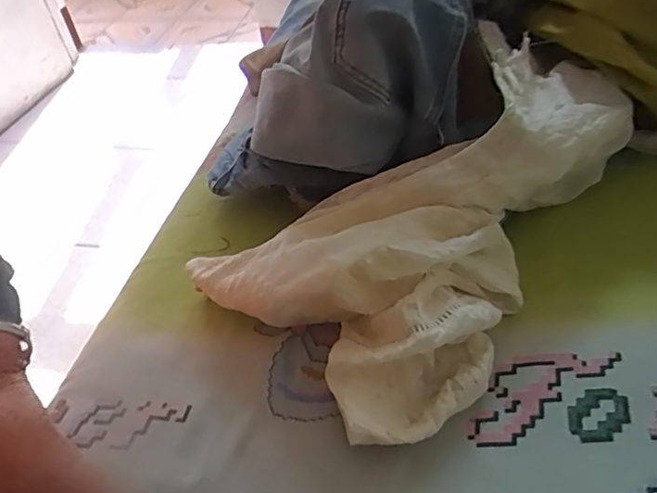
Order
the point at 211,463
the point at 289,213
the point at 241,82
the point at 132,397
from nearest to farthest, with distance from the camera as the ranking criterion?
the point at 211,463 → the point at 132,397 → the point at 289,213 → the point at 241,82

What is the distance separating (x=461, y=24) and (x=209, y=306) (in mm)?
338

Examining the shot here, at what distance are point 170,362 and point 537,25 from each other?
0.522 meters

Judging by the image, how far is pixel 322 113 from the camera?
1.577 ft

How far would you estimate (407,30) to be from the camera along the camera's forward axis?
46.0 centimetres

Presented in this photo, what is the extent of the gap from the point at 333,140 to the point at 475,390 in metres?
0.238

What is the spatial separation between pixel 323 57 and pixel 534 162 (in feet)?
0.664

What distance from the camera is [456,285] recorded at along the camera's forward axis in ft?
1.552

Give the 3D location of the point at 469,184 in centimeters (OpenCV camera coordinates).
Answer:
(12.0, -5.3, 48.2)

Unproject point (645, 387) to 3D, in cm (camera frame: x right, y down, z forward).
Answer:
(24.0, 10.7, 43.0)

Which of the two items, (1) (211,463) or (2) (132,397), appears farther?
(2) (132,397)

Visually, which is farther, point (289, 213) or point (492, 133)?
point (289, 213)

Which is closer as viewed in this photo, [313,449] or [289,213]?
[313,449]

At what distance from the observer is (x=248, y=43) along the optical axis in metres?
2.246

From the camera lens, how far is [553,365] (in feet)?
1.500

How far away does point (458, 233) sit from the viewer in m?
0.471

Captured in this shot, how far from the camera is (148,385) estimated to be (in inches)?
18.66

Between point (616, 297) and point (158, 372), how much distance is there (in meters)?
0.408

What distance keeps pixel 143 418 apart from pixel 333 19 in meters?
0.363

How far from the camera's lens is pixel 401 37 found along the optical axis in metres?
0.464

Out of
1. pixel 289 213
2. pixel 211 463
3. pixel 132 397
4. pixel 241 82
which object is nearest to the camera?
pixel 211 463

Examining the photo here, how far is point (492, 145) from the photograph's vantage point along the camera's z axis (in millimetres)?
490

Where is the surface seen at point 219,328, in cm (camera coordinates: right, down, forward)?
(-10.1, 7.5, 51.5)
